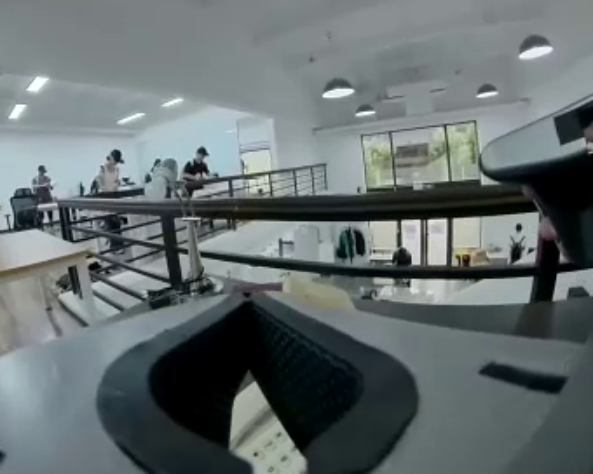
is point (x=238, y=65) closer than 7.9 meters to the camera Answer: Yes
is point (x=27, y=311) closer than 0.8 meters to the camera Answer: No
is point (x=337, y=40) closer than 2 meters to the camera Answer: No
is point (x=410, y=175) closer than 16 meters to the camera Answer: Yes
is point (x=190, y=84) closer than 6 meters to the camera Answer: Yes
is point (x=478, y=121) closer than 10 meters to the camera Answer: Yes
